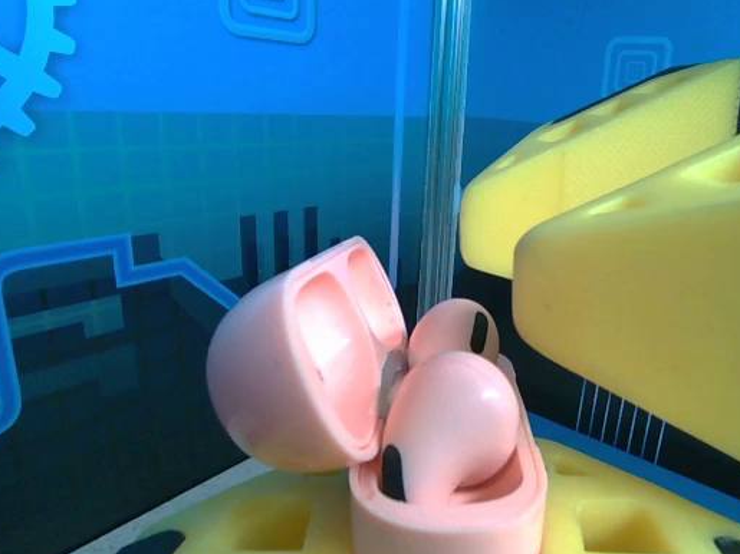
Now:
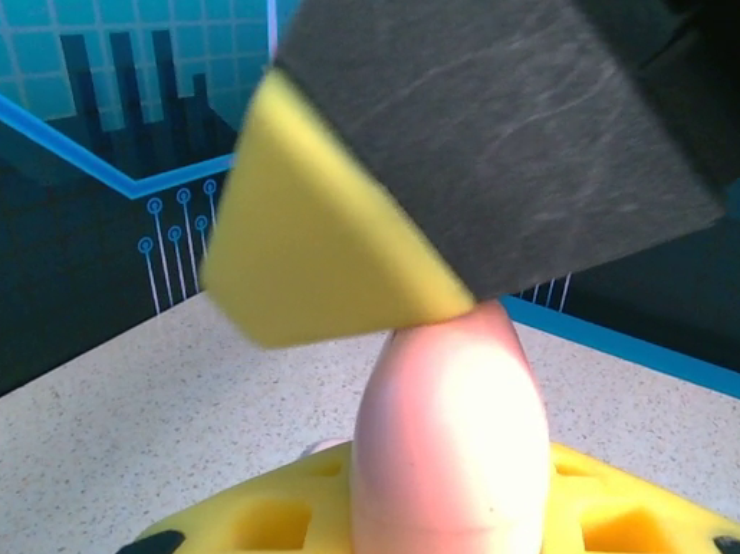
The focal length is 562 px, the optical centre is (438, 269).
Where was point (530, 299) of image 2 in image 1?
[624, 448]
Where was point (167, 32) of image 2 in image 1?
[315, 208]
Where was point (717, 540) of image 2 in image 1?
on the gripper
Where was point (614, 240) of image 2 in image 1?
moved
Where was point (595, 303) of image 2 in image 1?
[690, 458]
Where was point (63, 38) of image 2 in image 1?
[242, 218]
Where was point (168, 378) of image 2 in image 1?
hidden
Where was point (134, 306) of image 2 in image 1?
hidden
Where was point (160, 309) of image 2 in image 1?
hidden
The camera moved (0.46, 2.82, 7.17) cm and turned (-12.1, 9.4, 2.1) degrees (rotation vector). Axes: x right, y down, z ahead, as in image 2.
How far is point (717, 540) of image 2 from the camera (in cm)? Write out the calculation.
In image 1: it moves with the camera, so can't triangulate
Estimated depth ≈ 6.4 cm
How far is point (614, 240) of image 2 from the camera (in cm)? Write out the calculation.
In image 1: it moved, so can't triangulate
Estimated depth ≈ 5.8 cm
